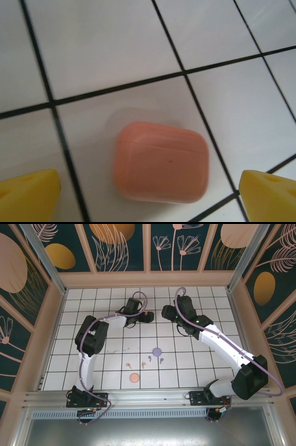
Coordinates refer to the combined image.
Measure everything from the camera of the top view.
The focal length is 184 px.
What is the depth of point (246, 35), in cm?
18.6
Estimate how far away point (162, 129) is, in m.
0.109
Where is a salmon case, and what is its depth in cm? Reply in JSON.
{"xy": [162, 162], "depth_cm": 10.2}
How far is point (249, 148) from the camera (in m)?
0.149
